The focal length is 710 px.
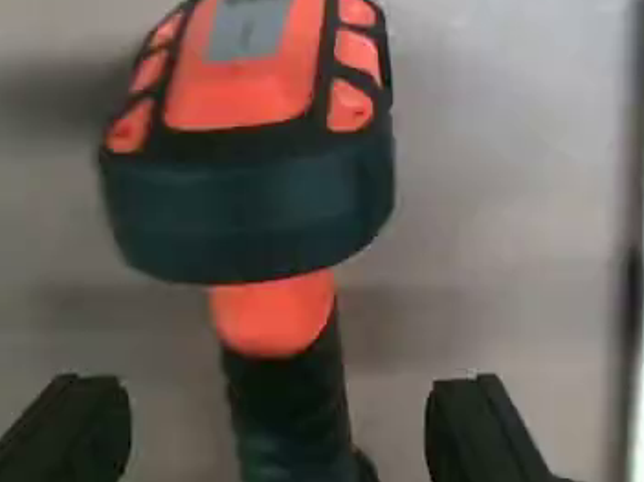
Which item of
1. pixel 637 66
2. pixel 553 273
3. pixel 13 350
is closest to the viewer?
pixel 637 66

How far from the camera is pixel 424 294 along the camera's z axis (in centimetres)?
23.8

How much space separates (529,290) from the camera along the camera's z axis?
23.5 cm

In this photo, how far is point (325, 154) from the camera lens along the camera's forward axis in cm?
12.4

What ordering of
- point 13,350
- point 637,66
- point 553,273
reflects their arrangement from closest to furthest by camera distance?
point 637,66 → point 553,273 → point 13,350

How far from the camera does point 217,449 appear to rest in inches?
10.22

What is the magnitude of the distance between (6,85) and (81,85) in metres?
0.025

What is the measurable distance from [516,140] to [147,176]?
0.134 meters

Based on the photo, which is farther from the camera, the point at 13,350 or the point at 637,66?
the point at 13,350

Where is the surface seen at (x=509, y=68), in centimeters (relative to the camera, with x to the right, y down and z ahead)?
(5.8, -5.3, 21.5)

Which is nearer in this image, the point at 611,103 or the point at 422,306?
the point at 611,103

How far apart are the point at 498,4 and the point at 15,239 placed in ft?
0.579

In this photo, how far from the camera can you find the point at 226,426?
0.843 feet

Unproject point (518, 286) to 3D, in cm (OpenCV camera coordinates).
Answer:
(6.4, 1.5, 23.5)

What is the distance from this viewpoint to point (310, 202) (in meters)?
0.125

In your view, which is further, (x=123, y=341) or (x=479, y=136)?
(x=123, y=341)

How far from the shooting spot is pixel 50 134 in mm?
231

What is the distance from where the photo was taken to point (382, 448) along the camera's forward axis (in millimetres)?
254

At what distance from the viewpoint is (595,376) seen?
24.2 cm

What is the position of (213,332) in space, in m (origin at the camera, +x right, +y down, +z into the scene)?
(-0.037, 0.031, 0.247)

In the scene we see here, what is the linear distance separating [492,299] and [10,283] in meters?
0.164

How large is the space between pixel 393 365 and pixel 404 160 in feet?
0.232
